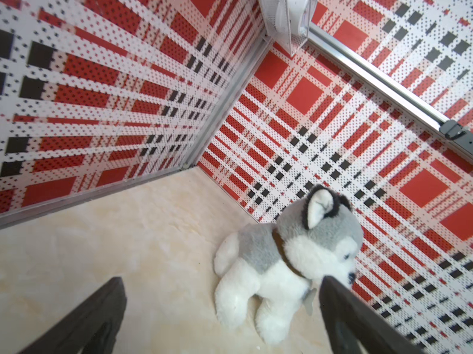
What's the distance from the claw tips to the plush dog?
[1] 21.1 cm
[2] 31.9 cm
[1] 21.1 cm

